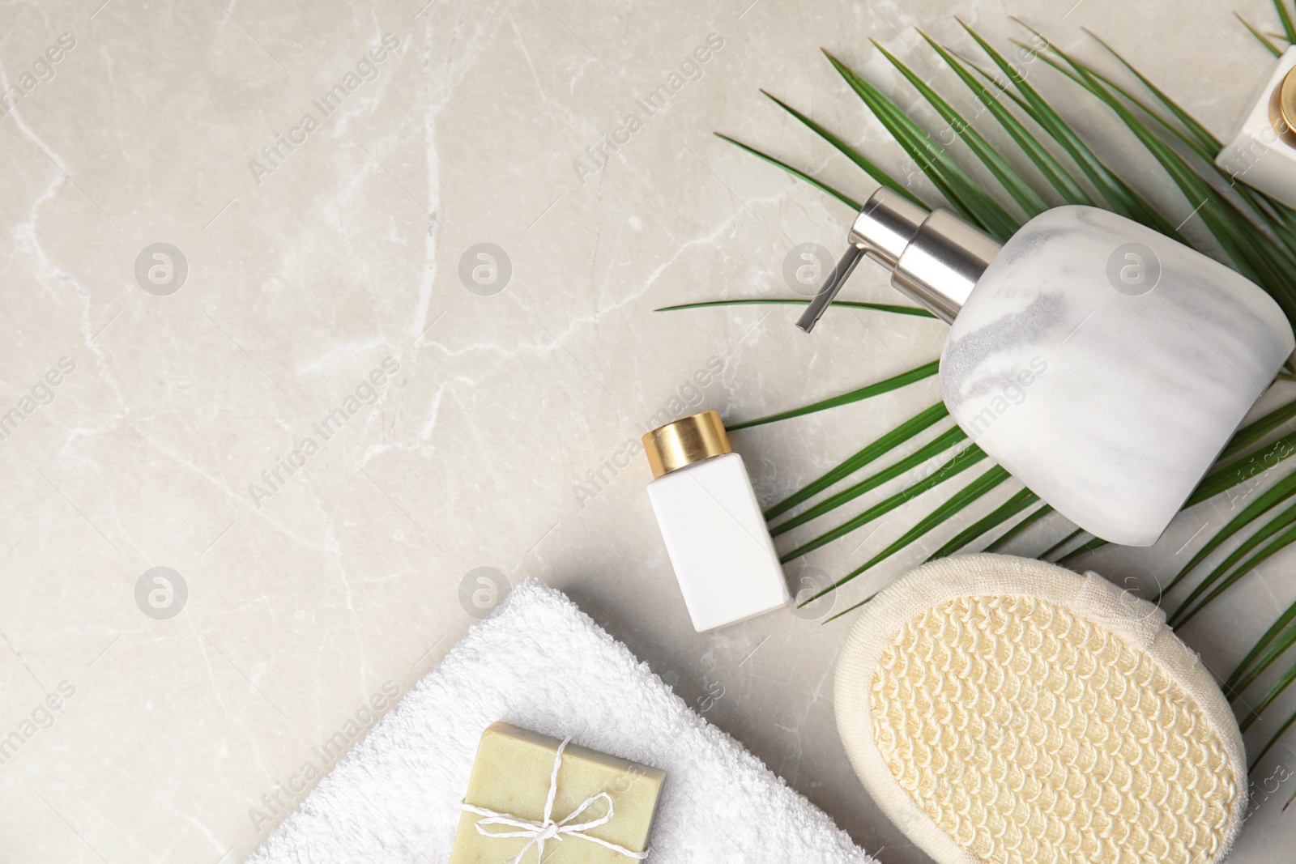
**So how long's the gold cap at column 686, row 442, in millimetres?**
Maybe 31 millimetres.

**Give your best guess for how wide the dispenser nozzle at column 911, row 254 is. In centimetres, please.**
3.5 centimetres, roughly.

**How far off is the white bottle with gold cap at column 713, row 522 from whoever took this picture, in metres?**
The depth is 0.411 metres.

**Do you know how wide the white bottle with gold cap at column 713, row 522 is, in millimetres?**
I'd put it at 40 millimetres.

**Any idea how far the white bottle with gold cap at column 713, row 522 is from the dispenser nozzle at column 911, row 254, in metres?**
I'd say 0.132 metres.

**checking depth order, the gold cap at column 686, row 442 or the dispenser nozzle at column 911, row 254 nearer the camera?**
The dispenser nozzle, by the look of it.

